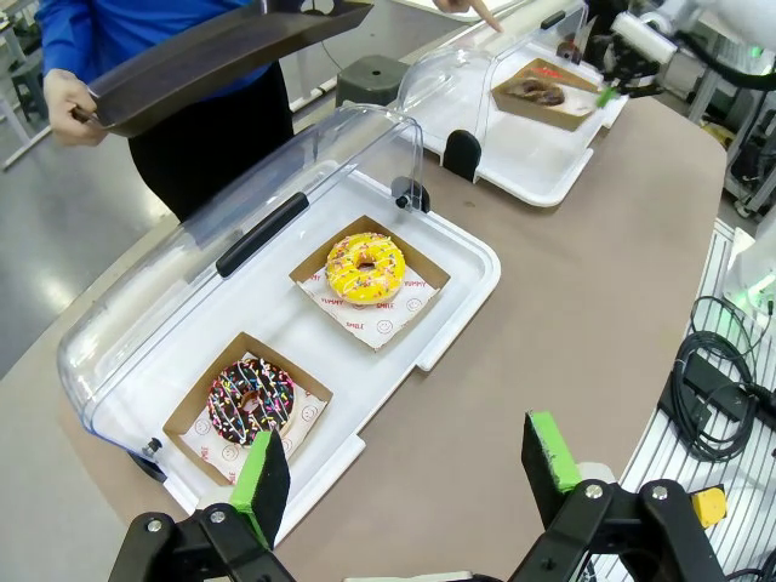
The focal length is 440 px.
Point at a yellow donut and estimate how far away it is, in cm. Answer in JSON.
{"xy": [376, 284], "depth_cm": 49.1}
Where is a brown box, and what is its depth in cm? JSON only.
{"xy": [192, 405], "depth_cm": 43.1}
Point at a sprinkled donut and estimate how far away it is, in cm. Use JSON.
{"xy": [251, 394], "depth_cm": 42.1}
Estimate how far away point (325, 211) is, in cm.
58.6
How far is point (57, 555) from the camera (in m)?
0.96
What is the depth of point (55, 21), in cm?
37.1
